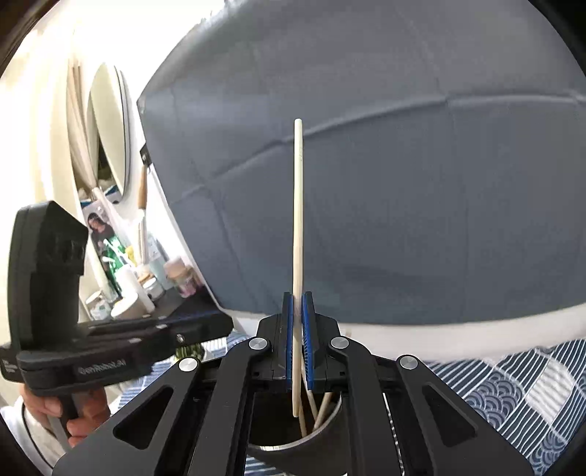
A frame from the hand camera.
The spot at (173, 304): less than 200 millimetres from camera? No.
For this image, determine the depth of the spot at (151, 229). 633 millimetres.
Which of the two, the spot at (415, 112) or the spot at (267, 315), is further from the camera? The spot at (267, 315).
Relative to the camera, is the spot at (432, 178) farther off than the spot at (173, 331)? Yes.
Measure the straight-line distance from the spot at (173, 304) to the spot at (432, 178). 625 millimetres.
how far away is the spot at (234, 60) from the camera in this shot 242 millimetres.
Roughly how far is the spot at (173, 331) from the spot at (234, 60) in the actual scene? 346 millimetres.
